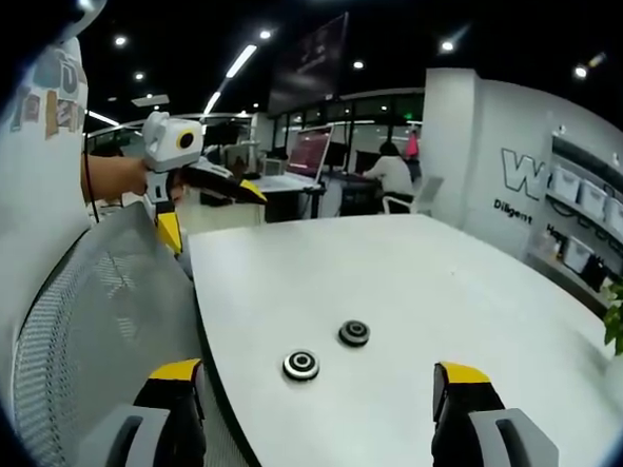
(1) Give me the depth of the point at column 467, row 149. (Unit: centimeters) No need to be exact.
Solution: 170 centimeters
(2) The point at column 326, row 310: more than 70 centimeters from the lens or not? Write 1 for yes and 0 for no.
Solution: 0
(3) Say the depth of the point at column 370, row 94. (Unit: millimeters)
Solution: 3162 millimeters
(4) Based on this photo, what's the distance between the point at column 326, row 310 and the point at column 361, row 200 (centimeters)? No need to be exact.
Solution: 206 centimeters
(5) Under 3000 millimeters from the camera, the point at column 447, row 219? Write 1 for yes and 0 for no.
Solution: 1
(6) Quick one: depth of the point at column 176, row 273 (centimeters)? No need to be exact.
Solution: 34 centimeters
